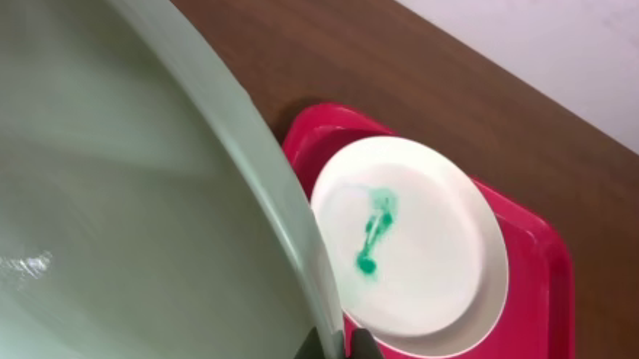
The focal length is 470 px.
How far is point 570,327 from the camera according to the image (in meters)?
0.41

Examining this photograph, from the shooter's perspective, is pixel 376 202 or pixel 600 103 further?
pixel 600 103

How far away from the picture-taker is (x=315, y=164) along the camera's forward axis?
0.40 meters

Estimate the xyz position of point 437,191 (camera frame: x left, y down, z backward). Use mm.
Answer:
(-109, 11, -429)

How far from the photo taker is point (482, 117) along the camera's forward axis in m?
0.53

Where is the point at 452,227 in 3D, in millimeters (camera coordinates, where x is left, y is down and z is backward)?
(-121, 43, -423)

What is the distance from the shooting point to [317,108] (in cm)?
41.3

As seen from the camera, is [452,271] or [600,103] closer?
[452,271]

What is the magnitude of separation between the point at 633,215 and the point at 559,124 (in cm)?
14.2

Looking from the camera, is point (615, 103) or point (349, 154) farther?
point (615, 103)

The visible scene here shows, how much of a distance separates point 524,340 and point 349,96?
0.894 feet

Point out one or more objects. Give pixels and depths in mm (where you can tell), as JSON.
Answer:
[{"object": "pale mint plate", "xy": [54, 223]}, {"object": "red tray", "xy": [539, 340], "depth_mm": 408}]

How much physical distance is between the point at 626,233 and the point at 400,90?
0.32 metres

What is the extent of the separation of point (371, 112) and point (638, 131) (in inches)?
15.77

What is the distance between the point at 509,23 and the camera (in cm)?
54.4

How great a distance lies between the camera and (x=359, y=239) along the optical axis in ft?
1.24

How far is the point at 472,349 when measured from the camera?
375 millimetres

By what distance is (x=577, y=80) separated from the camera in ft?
1.89
